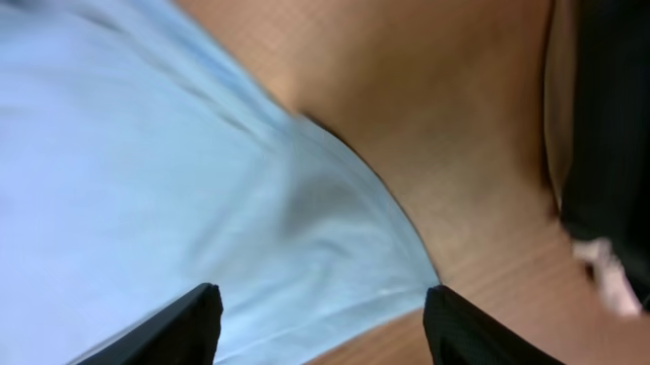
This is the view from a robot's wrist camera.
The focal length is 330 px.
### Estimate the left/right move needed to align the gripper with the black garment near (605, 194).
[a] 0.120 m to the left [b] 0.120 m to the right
[b] 0.120 m to the right

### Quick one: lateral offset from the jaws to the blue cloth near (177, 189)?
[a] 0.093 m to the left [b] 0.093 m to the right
[a] 0.093 m to the left

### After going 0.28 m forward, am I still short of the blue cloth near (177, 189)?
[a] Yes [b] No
[b] No

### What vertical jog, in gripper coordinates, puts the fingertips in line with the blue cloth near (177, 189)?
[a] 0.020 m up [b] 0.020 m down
[b] 0.020 m down

